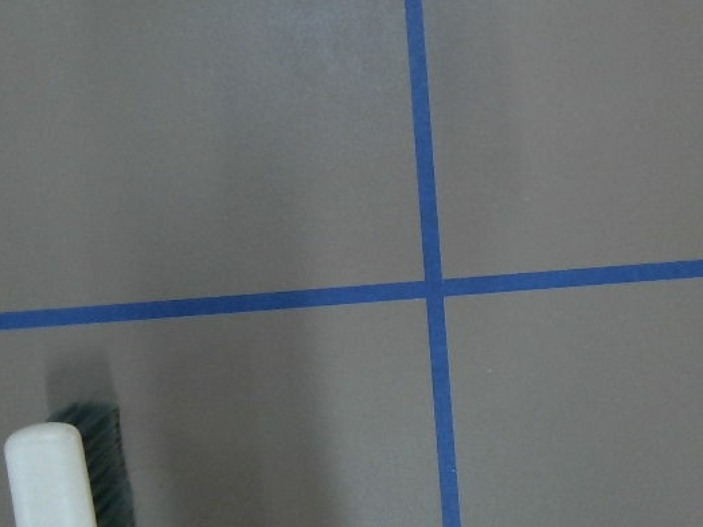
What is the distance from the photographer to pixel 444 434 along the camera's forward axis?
0.350 m

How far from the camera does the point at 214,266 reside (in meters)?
0.355

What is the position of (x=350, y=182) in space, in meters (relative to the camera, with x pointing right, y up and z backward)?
(-0.001, 0.046, -0.352)

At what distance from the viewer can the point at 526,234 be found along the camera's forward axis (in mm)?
349

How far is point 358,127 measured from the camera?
352 millimetres

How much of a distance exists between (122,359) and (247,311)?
77mm

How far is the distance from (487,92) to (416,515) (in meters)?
0.242

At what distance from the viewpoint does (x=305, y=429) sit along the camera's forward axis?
0.353 m

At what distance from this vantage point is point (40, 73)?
35.9 centimetres

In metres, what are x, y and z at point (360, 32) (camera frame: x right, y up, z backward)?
(0.005, 0.131, -0.352)

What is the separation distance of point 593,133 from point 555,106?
1.02 inches

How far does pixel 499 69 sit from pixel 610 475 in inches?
9.32

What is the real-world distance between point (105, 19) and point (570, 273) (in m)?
0.302

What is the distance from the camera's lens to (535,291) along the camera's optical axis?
13.71 inches

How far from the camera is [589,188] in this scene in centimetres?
34.7

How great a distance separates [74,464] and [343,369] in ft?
0.471

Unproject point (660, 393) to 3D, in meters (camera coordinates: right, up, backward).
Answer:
(0.173, -0.073, -0.346)

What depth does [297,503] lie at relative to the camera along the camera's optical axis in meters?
0.353
